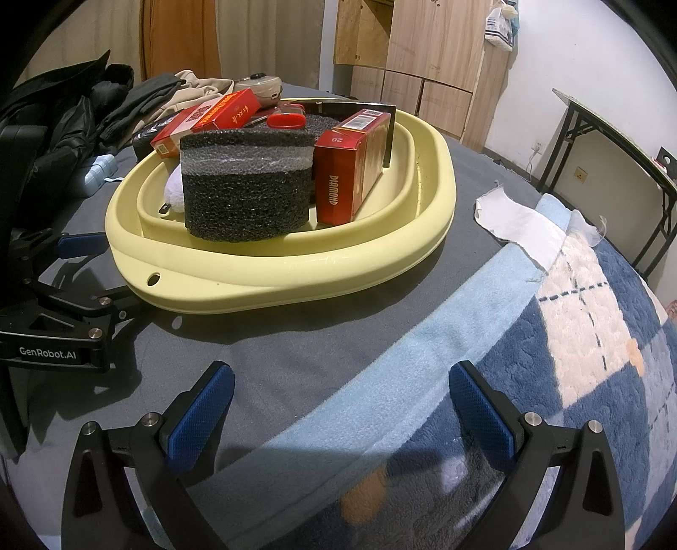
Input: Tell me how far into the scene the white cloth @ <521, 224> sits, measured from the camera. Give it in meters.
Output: 0.17 meters
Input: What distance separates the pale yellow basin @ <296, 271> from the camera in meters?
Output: 0.10 meters
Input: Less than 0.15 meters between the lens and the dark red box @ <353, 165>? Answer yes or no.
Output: Yes
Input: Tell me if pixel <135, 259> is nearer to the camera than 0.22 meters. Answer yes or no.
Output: Yes
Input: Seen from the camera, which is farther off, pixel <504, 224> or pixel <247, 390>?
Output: Pixel <504, 224>
